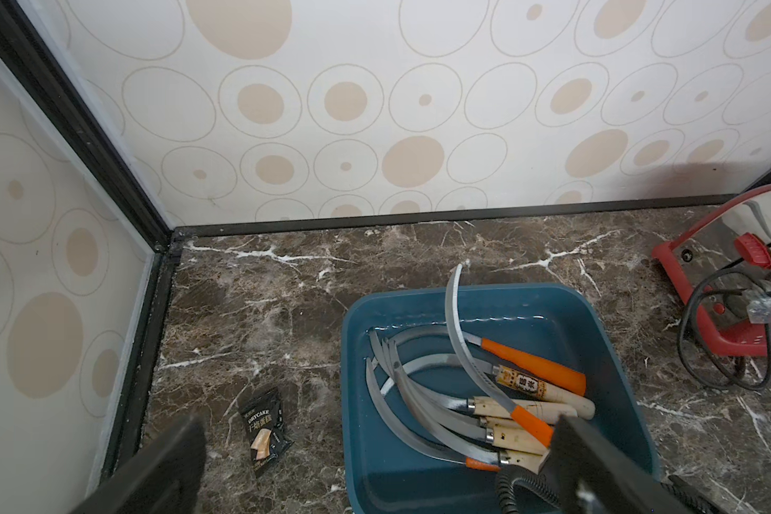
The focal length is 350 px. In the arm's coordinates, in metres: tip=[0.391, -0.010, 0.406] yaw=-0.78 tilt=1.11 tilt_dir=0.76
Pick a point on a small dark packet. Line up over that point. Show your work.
Small dark packet: pixel (262, 411)
Going straight down, the gripper lands at: (356, 492)
Offset right in the picture: about -0.118 m
Offset up in the picture: about 0.079 m
Picture right, in the arm's axes = (cos(yaw), sin(yaw)) = (cos(-0.78), sin(-0.78)) = (0.711, -0.703)
Picture up, in the arm's axes = (-sin(yaw), cos(yaw)) = (0.703, 0.711)
Move = offset right * picture right + offset up * picture up = -0.118 * (0.711, -0.703) + 0.079 * (0.703, 0.711) = (-0.028, 0.139) m
New position = tip + move = (0.391, -0.010) + (-0.028, 0.139) = (0.363, 0.129) m
Distance to move = sqrt((-0.028)^2 + 0.139^2) = 0.142 m
Already lined up (within 0.02 m)? 0.142 >= 0.02, so no
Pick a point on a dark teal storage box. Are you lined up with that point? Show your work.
Dark teal storage box: pixel (416, 496)
Going straight down, the gripper lands at: (356, 492)
Offset right in the picture: about 0.071 m
Offset up in the picture: about -0.001 m
Picture right, in the arm's axes = (cos(yaw), sin(yaw)) = (cos(-0.78), sin(-0.78)) = (0.711, -0.703)
Picture up, in the arm's axes = (-sin(yaw), cos(yaw)) = (0.703, 0.711)
Move = offset right * picture right + offset up * picture up = 0.071 * (0.711, -0.703) + (-0.001) * (0.703, 0.711) = (0.050, -0.051) m
New position = tip + move = (0.391, -0.010) + (0.050, -0.051) = (0.441, -0.061) m
Distance to move = sqrt(0.050^2 + (-0.051)^2) = 0.071 m
Lined up (within 0.02 m)? 0.071 >= 0.02, so no
